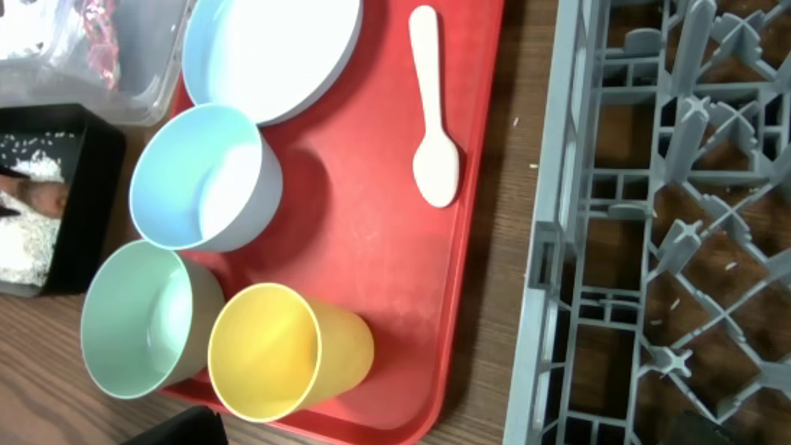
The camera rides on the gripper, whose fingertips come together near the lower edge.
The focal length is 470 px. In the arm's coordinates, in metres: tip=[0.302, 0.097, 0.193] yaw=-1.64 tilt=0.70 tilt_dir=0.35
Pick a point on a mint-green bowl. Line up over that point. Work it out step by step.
Mint-green bowl: pixel (155, 298)
Going straight down, the gripper lands at: (523, 392)
Gap right in the picture ~ -0.327 m
Gap up in the picture ~ 0.059 m
Picture right, in the arm's axes = (cos(yaw), sin(yaw)) = (cos(-1.64), sin(-1.64)) = (-0.069, -0.998)
Picture up, in the arm's axes = (-sin(yaw), cos(yaw)) = (0.998, -0.069)
Move = gap right * picture right + gap up * picture up = -0.327 * (-0.069, -0.998) + 0.059 * (0.998, -0.069) = (0.081, 0.322) m
Target = tip + move = (0.302, 0.097) + (0.081, 0.322) = (0.383, 0.419) m
Distance to move = sqrt(0.081**2 + 0.322**2) = 0.332 m
Lined up before the move (within 0.02 m)? 0.332 >= 0.02, so no
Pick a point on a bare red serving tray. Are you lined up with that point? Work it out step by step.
Bare red serving tray: pixel (364, 247)
Going straight down, the gripper lands at: (523, 392)
Gap right in the picture ~ -0.130 m
Gap up in the picture ~ 0.090 m
Picture right, in the arm's axes = (cos(yaw), sin(yaw)) = (cos(-1.64), sin(-1.64)) = (-0.069, -0.998)
Picture up, in the arm's axes = (-sin(yaw), cos(yaw)) = (0.998, -0.069)
Move = gap right * picture right + gap up * picture up = -0.130 * (-0.069, -0.998) + 0.090 * (0.998, -0.069) = (0.099, 0.124) m
Target = tip + move = (0.302, 0.097) + (0.099, 0.124) = (0.401, 0.221) m
Distance to move = sqrt(0.099**2 + 0.124**2) = 0.159 m
Lined up (within 0.02 m)? 0.159 >= 0.02, so no
